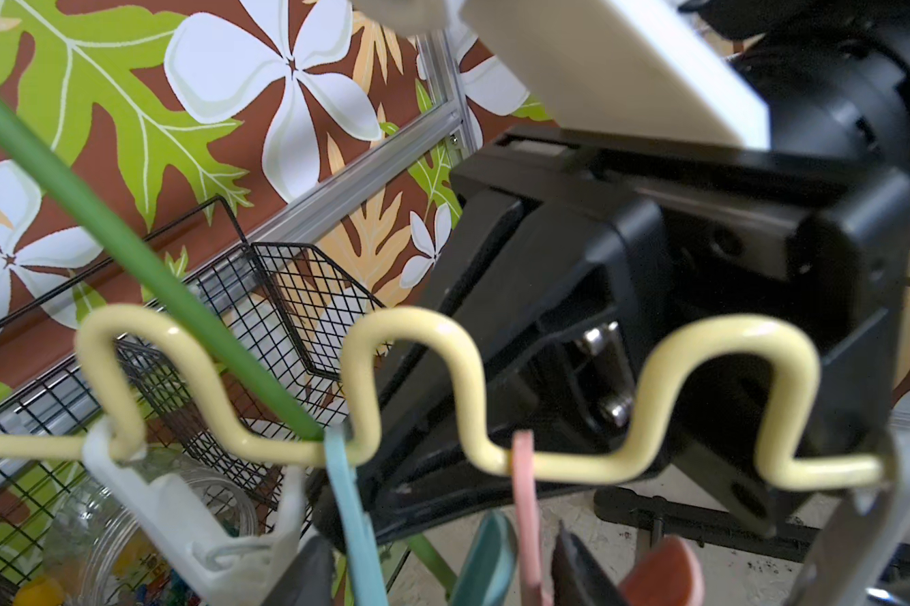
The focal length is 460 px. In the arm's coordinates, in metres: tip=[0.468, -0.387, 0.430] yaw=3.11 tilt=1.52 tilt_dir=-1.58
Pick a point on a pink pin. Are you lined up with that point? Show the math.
Pink pin: at (526, 536)
Going straight down, the gripper lands at: (457, 580)
Error right in the picture ≈ 0.017 m
Error up in the picture ≈ -0.004 m
Picture right, in the arm's axes = (cos(yaw), sin(yaw)) = (cos(3.11), sin(3.11)) = (-1.000, 0.032)
Picture up, in the arm's axes = (-sin(yaw), cos(yaw)) = (-0.032, -1.000)
Move = error right × picture right + error up × picture up = 0.017 × (-1.000, 0.032) + (-0.004) × (-0.032, -1.000) = (-0.017, 0.005) m
Goal = tip + move = (0.468, -0.387) + (-0.017, 0.005) = (0.451, -0.382) m
Distance to move = √((-0.017)² + 0.005²) = 0.018 m
Lined up (within 0.02 m)? 0.018 < 0.02, so yes
